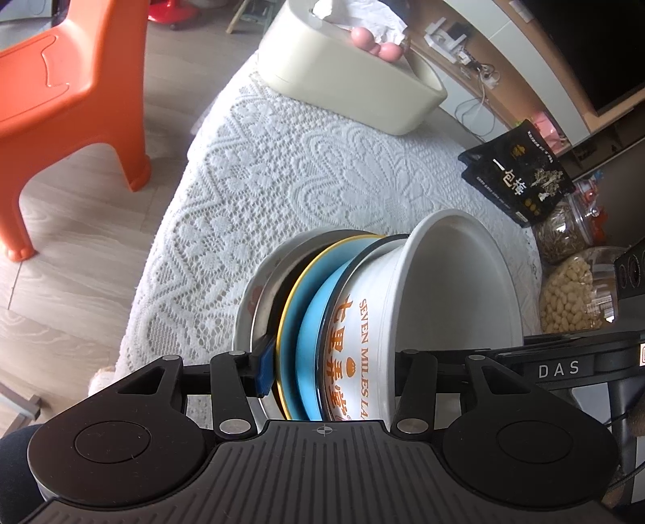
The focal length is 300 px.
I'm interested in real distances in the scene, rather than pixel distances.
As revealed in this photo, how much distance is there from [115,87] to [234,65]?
69.0 cm

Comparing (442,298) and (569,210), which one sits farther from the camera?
(569,210)

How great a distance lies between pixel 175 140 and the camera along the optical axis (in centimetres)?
67.5

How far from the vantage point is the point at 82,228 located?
495mm

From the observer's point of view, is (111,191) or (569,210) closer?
(569,210)

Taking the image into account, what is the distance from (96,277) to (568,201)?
101.2 cm

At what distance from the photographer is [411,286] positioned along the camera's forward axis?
0.592ft

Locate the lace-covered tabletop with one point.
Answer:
[282, 169]

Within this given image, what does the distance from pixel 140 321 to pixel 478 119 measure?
2020 millimetres

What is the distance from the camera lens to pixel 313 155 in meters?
0.311

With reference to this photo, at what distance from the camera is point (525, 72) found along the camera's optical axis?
3.852 ft

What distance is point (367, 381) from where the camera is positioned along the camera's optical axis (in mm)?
93

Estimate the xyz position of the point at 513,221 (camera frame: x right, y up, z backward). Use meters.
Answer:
(0.399, 0.093, -0.540)

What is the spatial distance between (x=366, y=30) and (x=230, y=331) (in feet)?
1.034

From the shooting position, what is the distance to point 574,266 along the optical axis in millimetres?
435

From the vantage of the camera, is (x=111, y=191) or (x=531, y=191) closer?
(x=531, y=191)

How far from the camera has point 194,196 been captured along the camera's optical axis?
230 millimetres

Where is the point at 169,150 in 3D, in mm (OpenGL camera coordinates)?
(-395, 294, -658)
